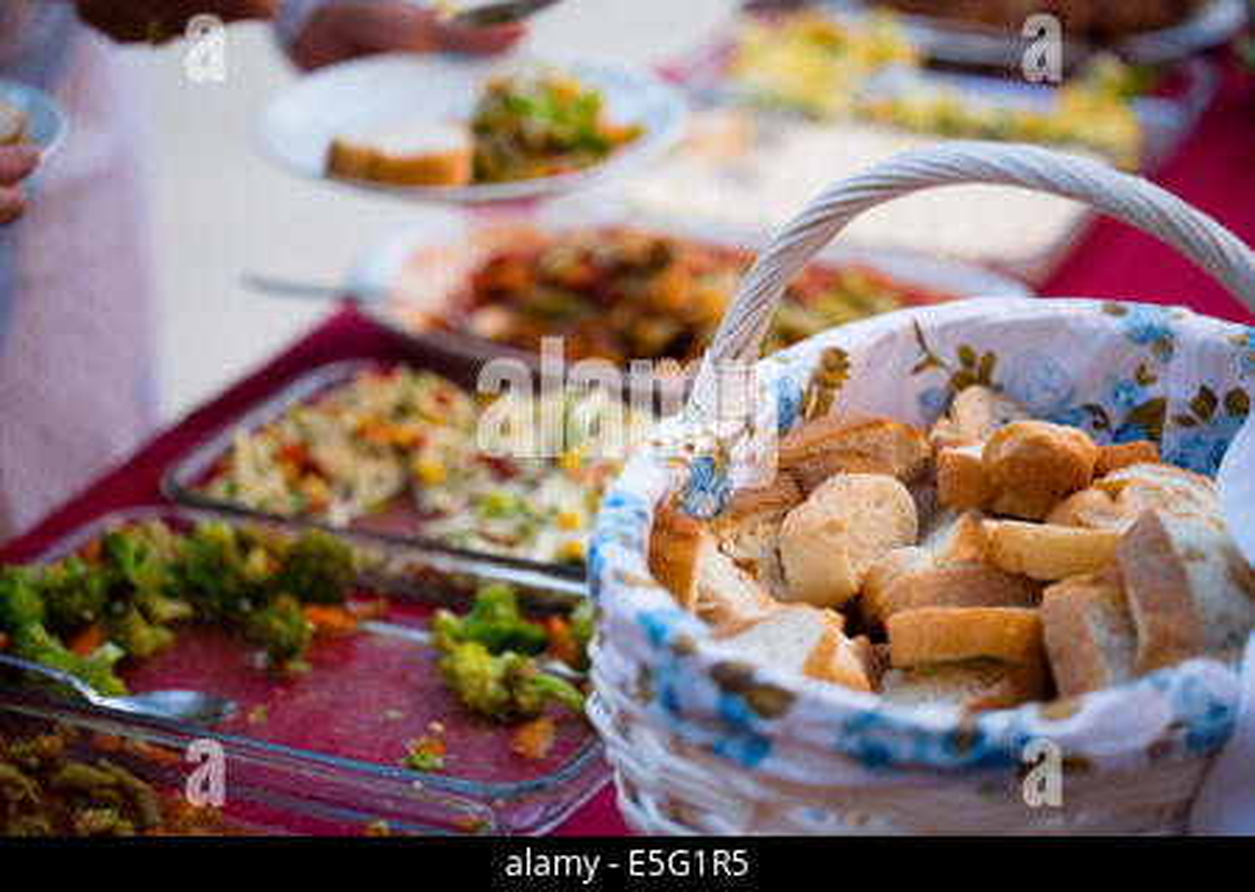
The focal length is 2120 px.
Find which of the food on plate seen at column 645, row 296 and the broccoli floret seen at column 503, row 684 lies farther from the camera.
(A) the food on plate
(B) the broccoli floret

(A)

Which of the white plate seen at column 455, row 98 or the bread slice seen at column 1142, row 497 is the shorter distance from the camera?
(A) the white plate
(B) the bread slice

(B)

Which is farther out, the bread crust seen at column 963, row 634 or the glass serving dish seen at column 375, row 525?
(A) the glass serving dish
(B) the bread crust

(A)

